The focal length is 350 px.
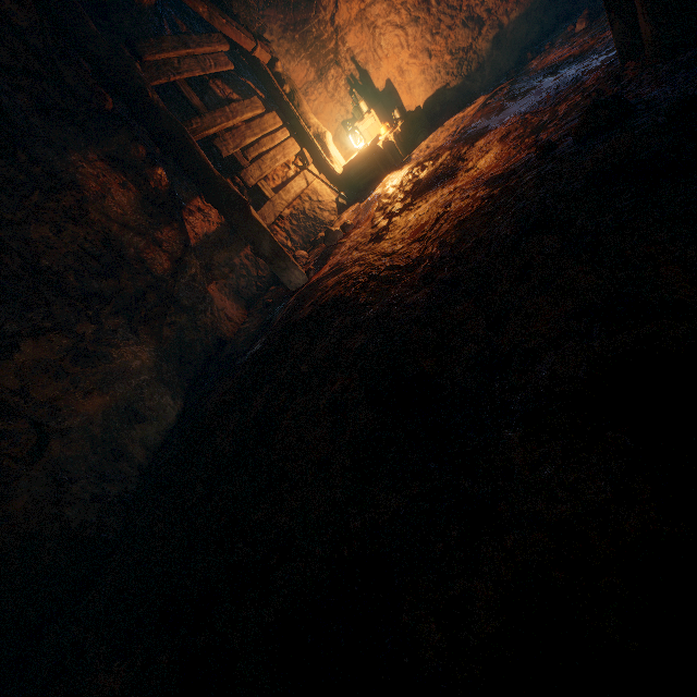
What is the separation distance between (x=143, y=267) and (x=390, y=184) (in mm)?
3476

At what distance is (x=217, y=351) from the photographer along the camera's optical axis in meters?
4.72

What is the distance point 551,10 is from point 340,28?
151 inches

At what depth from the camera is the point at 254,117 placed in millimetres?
6039

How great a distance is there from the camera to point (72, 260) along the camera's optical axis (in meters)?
3.53

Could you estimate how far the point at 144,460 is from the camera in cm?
331

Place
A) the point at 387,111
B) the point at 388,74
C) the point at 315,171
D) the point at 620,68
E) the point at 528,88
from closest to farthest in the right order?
the point at 620,68 → the point at 528,88 → the point at 315,171 → the point at 388,74 → the point at 387,111

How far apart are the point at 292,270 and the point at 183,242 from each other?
1431 millimetres

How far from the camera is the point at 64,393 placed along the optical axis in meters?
3.14

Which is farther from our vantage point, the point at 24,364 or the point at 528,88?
the point at 528,88

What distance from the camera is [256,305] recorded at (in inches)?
217

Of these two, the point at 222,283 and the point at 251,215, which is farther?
the point at 222,283

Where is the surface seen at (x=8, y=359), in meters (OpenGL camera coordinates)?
(-2.87, -0.10, -2.94)

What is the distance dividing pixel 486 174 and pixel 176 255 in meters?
3.72

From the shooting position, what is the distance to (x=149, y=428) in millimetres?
3570

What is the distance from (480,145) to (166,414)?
183 inches

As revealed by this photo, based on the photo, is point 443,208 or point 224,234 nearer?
point 443,208

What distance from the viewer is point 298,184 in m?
5.98

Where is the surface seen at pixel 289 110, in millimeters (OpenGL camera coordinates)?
(-1060, 4252, -6227)

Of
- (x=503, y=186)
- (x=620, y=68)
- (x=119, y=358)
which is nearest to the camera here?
(x=503, y=186)

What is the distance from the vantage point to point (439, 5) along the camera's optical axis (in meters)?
6.20

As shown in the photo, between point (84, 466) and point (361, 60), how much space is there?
8530 mm

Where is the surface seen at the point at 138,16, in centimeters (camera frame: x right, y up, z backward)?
(-280, 443, -465)
